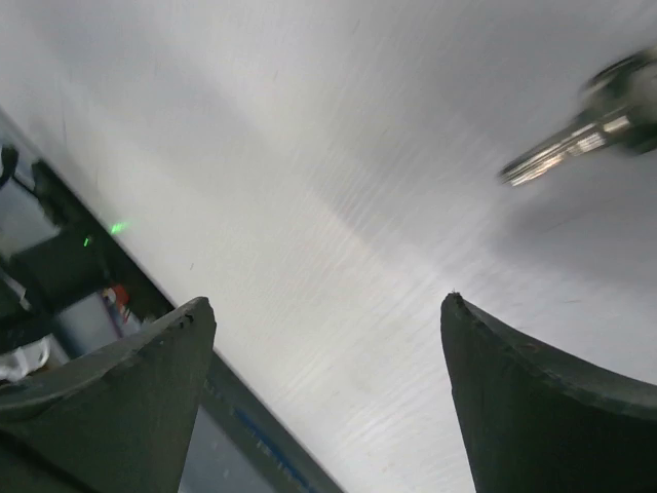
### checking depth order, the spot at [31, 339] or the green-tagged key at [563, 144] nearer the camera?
the green-tagged key at [563, 144]

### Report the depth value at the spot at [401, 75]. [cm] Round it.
15 cm

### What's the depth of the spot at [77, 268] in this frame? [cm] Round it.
38 cm

